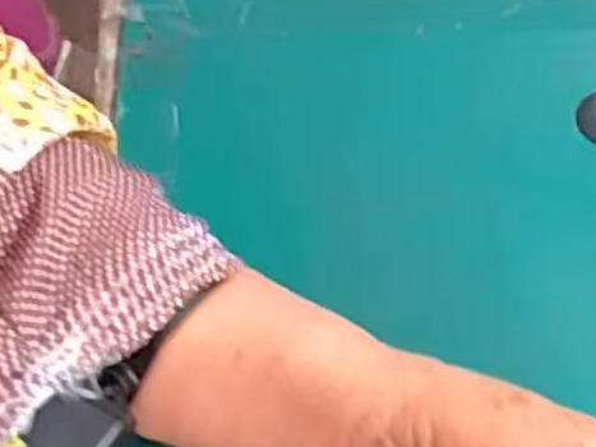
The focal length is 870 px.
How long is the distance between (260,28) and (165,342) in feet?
0.574

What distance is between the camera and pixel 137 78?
376 mm

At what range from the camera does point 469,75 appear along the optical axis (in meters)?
0.373

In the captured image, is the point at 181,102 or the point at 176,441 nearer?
the point at 176,441

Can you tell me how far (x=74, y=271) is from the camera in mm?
264

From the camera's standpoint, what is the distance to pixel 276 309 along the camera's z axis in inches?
10.80

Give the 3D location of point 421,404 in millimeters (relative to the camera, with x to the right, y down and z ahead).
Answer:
(34, 49, 241)

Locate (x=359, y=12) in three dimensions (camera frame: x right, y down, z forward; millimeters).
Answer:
(28, -96, 392)

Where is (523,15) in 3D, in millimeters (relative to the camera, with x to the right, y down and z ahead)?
(103, -95, 388)

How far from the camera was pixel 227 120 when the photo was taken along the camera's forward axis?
14.58 inches

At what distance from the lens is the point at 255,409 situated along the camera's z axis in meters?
0.261

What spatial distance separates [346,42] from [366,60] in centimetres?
1.4

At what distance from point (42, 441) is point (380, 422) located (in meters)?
0.091

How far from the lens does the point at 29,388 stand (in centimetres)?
24.8

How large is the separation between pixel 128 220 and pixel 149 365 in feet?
0.148

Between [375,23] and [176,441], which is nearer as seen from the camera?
[176,441]

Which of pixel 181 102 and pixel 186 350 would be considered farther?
pixel 181 102

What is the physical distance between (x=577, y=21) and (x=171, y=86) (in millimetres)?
185

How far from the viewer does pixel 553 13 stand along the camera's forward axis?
388 mm

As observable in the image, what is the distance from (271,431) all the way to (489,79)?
18.9 cm

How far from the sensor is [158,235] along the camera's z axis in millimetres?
273
